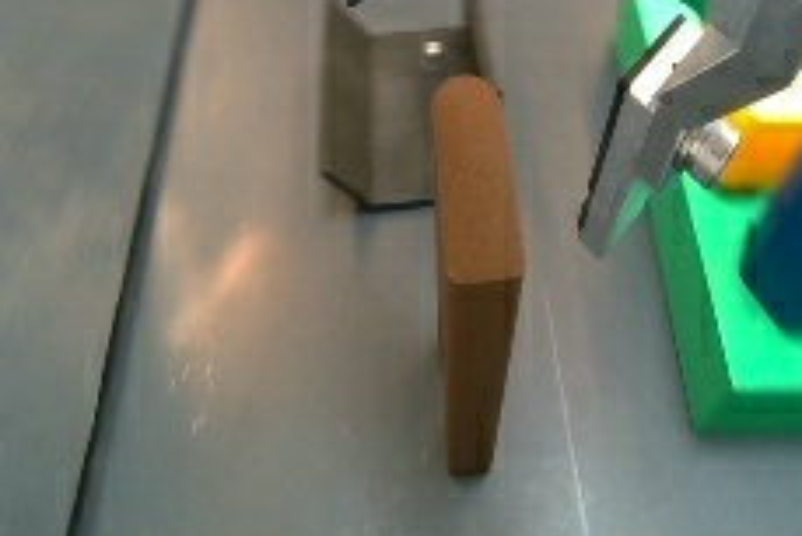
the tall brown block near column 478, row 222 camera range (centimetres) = 16.8
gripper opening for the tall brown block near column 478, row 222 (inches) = 0.9
